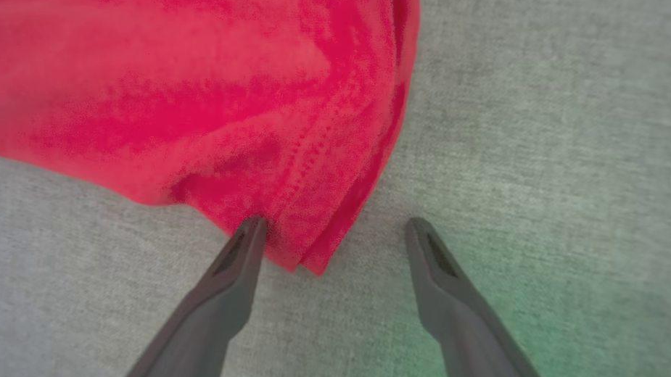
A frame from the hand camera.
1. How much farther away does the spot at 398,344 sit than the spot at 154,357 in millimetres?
44 millimetres, approximately.
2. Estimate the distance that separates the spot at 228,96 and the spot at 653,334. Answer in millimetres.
I'd say 134 millimetres.
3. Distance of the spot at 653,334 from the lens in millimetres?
The spot at 653,334 sits about 93 millimetres away.
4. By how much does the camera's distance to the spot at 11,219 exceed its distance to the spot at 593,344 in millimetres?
The spot at 11,219 sits 37 millimetres further back.
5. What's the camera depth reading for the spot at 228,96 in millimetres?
Roughly 107 millimetres.
